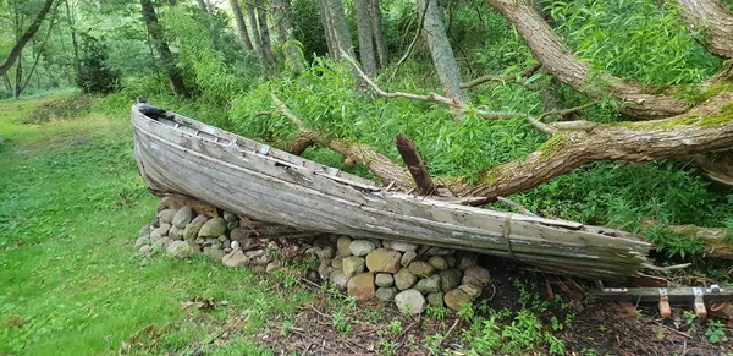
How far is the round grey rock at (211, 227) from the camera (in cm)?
482.0
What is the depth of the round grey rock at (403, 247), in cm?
368.6
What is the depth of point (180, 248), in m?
4.830
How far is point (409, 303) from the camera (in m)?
3.518
